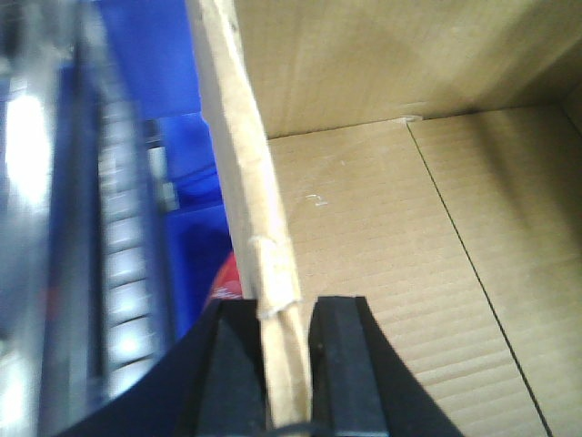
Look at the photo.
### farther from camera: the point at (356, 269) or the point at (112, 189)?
the point at (112, 189)

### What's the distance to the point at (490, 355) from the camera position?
approx. 0.301 m

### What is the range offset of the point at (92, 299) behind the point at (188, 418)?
approx. 0.288 m

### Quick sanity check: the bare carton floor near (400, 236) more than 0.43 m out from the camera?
no

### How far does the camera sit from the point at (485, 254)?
approx. 0.331 m

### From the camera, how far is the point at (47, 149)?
approx. 0.452 m

